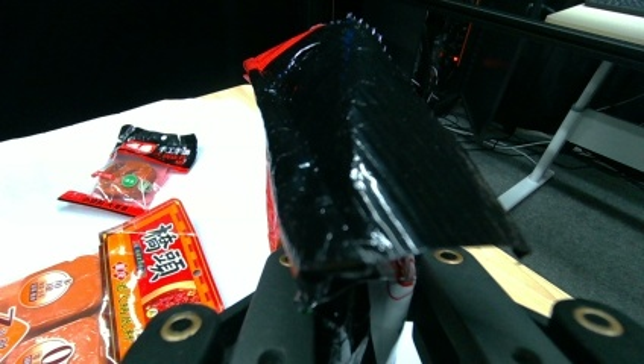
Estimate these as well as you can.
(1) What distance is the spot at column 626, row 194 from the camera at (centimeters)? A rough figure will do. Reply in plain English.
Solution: In camera coordinates, the spot at column 626, row 194 has a depth of 150 cm.
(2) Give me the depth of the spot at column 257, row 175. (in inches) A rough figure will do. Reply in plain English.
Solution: The z-distance from the camera to the spot at column 257, row 175 is 17 in.
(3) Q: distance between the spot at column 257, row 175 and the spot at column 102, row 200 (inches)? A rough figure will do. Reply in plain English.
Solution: Going straight from the spot at column 257, row 175 to the spot at column 102, row 200 covers 7 in.
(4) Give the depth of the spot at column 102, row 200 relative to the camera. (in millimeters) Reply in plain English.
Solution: Seen from the camera, the spot at column 102, row 200 lies at a depth of 373 mm.
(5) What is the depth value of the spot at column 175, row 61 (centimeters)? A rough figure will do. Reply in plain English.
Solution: Relative to the camera, the spot at column 175, row 61 sits at a depth of 125 cm.
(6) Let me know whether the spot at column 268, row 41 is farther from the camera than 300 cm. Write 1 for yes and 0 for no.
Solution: 0
